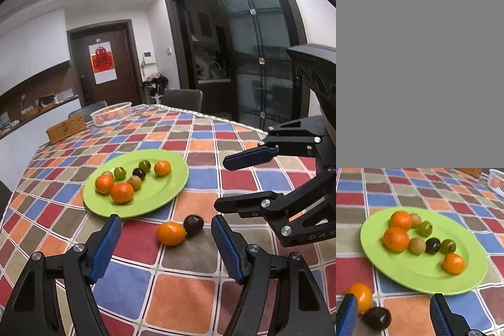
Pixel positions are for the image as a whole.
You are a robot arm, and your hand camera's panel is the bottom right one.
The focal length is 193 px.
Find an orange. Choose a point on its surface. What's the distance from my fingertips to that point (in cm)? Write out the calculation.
Where the fingertips would meet: at (395, 299), depth: about 12.9 cm
Orange: at (361, 295), depth: about 20.4 cm
Ahead = object depth - fingertip depth = 20.4 - 12.9 = 7.5 cm
Right of the fingertips: about -3.6 cm
Down from the fingertips: about 1.7 cm
Distance = sqrt(ahead^2 + right^2 + down^2) = sqrt(7.5^2 + (-3.6)^2 + 1.7^2) = 8.5 cm
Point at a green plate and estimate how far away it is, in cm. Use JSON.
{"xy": [422, 278], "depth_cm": 25.9}
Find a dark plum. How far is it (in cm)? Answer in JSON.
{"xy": [378, 317], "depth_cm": 19.0}
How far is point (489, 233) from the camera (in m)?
0.427
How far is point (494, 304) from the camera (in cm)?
25.7
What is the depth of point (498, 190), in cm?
74.8
